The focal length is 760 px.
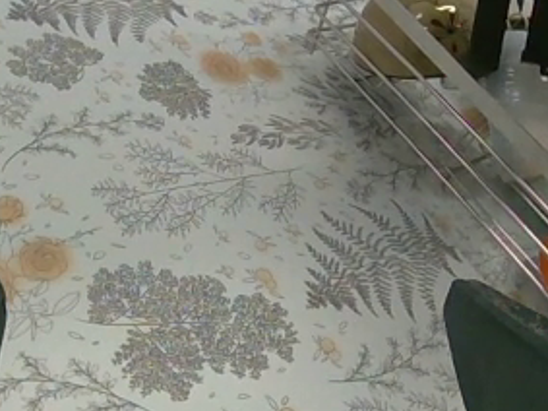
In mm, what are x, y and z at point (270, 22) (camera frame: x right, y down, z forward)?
(-4, -164, 685)

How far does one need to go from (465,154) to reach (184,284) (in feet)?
1.081

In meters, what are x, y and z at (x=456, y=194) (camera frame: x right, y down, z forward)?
(0.149, -0.009, 0.635)

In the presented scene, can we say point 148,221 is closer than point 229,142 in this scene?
Yes

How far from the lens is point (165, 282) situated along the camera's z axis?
1.489 ft

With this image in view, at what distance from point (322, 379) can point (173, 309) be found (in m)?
0.099

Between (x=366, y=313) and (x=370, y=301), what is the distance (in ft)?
0.041

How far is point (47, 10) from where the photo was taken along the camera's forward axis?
1.849 ft

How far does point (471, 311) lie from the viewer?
139 mm

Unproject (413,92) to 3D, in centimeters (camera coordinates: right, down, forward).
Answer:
(12.8, -10.5, 71.0)

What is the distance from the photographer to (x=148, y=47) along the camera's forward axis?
23.15 inches

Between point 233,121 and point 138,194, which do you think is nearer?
point 138,194

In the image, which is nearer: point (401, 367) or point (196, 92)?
point (401, 367)

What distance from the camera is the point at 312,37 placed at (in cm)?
69.7

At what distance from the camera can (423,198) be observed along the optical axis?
614 millimetres

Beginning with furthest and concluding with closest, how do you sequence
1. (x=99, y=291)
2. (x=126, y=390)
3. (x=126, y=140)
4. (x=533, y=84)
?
(x=533, y=84), (x=126, y=140), (x=99, y=291), (x=126, y=390)

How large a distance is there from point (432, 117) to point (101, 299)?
0.388 meters

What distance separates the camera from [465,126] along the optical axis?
0.709m

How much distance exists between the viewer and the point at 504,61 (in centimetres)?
55.8

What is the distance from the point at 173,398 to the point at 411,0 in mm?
353

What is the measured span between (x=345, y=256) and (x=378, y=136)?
14.7cm

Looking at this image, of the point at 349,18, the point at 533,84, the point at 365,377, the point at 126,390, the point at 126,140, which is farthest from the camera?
the point at 349,18

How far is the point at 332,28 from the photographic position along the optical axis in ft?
2.360
